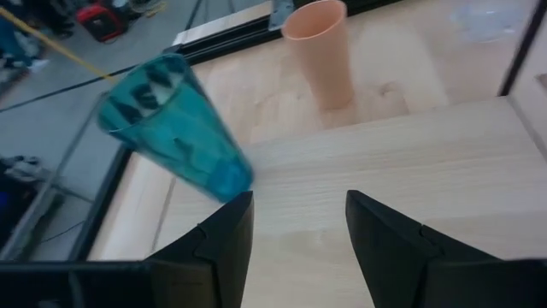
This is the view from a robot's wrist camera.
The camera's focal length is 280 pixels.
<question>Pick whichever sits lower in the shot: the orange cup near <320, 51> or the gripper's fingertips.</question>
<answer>the gripper's fingertips</answer>
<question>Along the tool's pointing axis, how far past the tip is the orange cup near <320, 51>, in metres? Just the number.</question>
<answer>0.253</answer>
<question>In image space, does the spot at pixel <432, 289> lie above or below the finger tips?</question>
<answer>below</answer>
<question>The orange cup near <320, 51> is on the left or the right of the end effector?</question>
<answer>right</answer>
